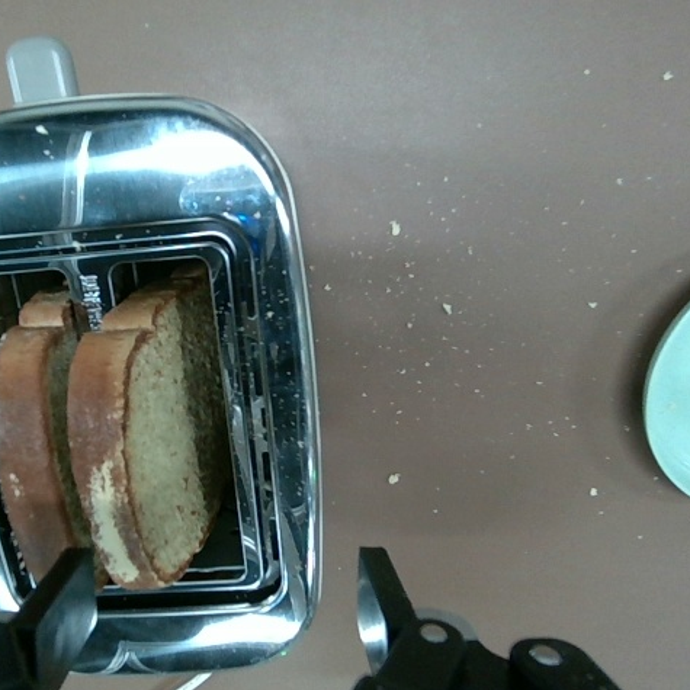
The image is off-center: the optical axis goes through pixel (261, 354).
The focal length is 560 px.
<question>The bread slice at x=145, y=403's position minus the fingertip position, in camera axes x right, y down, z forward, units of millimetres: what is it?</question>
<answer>-28, -46, 24</answer>
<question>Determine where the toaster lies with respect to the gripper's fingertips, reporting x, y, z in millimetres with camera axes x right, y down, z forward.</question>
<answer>-49, -116, 28</answer>
